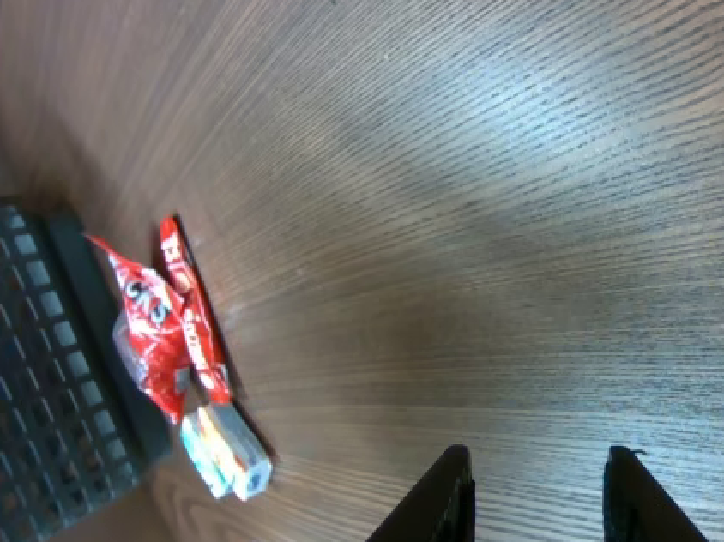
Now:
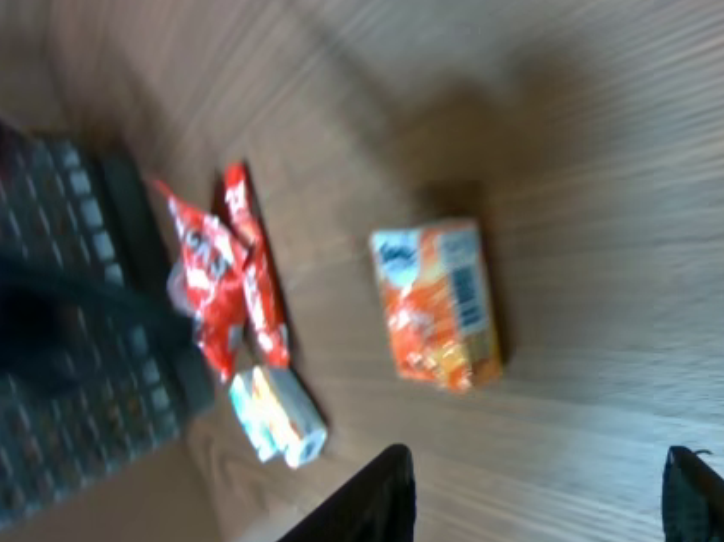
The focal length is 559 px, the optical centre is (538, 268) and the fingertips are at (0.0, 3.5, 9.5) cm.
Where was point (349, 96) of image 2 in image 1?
[254, 151]
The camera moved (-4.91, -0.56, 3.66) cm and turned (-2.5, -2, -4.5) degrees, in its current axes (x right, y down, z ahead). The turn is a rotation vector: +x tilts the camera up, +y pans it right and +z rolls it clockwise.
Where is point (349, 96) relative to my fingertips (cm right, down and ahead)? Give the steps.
In image 1: (254, 151)
Lens distortion: small
Corrected for the turn = (254, 151) rotated by (2.5, 2, 4.5) degrees = (286, 106)
Shift in x = 286 - 349 = -63 px
Pixels from centre = 286 - 538 = -252 px
Depth = (focal length * move right - pixels from centre * move ahead) / shift = (559 * (-4.91) - (-252) * 3.66) / (-63) = (-2744.69 - (-922.32)) / (-63) = -1822.37 / (-63) = 28.9 cm
Right of the camera = (x - centre x) * depth / focal length = (349 - 538) * 28.9 / 559 = -9.8 cm
Down from the camera = (y - centre y) * depth / focal length = (96 - 268) * 28.9 / 559 = -8.9 cm
Offset = (right, down, depth) - fingertips = (-9.8, -8.9, 28.9) - (0.0, 3.5, 9.5) = (-9.8, -12.4, 19.4) cm
Is that point where the fingertips would close? no
